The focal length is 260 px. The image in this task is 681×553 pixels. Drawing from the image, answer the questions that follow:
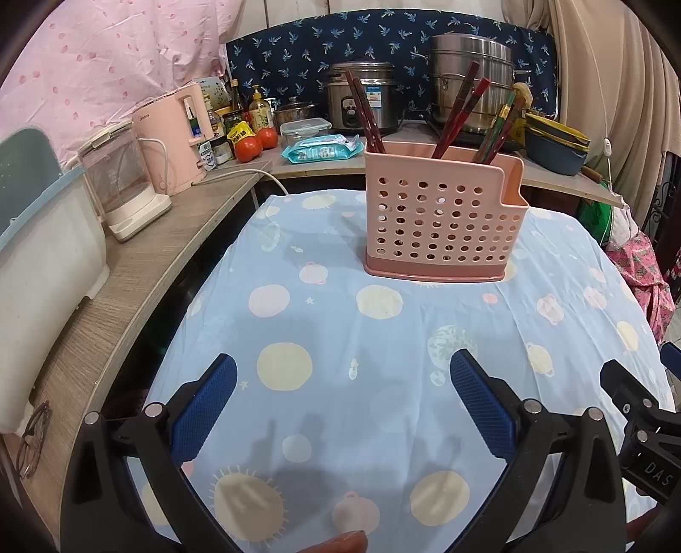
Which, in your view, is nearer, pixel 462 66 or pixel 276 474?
pixel 276 474

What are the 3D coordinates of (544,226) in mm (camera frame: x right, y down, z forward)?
(379, -93, 373)

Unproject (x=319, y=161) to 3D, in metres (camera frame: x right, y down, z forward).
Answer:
(-0.054, -0.280, 0.593)

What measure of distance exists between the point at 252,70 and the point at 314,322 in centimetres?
117.7

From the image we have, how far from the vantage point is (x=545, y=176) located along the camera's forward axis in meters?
0.51

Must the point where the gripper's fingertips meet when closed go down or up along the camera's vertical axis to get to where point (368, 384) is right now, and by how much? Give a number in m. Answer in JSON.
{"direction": "down", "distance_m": 0.058}

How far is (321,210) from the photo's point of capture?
1.397ft

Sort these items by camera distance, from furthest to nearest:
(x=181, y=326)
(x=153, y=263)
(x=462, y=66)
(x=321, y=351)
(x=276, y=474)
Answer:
(x=462, y=66), (x=153, y=263), (x=181, y=326), (x=321, y=351), (x=276, y=474)

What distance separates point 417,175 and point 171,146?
1.756 feet

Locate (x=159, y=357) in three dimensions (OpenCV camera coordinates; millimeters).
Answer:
(-223, 100, 253)

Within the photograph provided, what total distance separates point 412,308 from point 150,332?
1.050 feet

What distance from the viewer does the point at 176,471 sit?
0.127 feet

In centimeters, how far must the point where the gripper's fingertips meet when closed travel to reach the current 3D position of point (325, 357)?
11.1

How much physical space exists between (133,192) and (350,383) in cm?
53.8

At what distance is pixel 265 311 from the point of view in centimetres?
27.6

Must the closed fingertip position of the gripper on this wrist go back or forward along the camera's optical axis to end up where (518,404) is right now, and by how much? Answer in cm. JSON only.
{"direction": "back", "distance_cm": 7.2}

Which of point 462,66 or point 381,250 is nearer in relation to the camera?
point 381,250

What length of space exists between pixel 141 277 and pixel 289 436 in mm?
280

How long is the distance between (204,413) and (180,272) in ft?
0.96

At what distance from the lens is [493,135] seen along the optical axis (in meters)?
0.22

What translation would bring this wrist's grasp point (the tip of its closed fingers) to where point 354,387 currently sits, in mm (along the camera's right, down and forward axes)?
(12, 61, 78)

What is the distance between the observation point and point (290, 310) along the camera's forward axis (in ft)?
0.90

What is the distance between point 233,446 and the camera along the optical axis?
170mm

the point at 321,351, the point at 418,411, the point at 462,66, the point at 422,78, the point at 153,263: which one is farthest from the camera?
the point at 422,78

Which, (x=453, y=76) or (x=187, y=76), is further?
(x=187, y=76)

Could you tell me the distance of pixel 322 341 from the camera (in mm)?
245

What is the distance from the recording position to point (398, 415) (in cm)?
18.7
